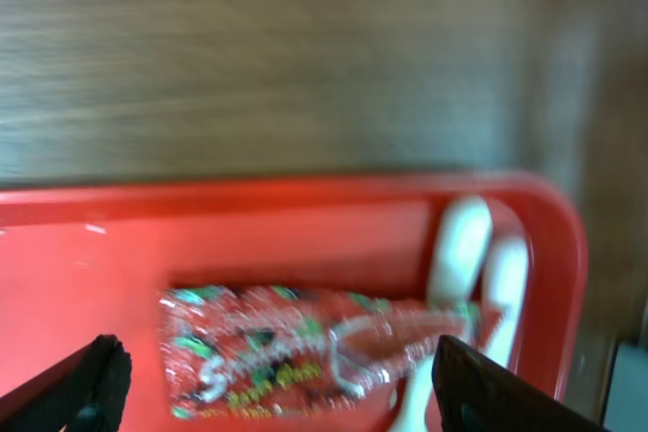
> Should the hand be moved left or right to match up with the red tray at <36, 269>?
left
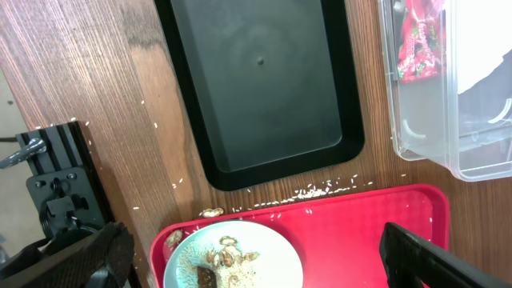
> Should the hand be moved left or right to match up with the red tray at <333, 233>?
right
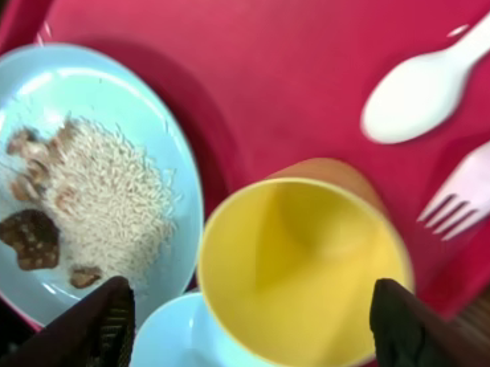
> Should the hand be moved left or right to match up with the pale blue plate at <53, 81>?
left
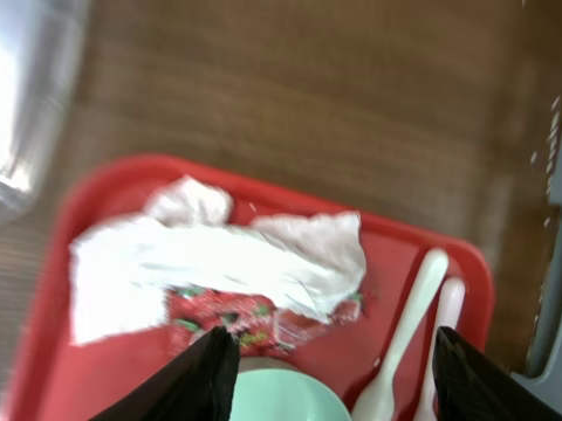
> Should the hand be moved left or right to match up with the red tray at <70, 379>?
left
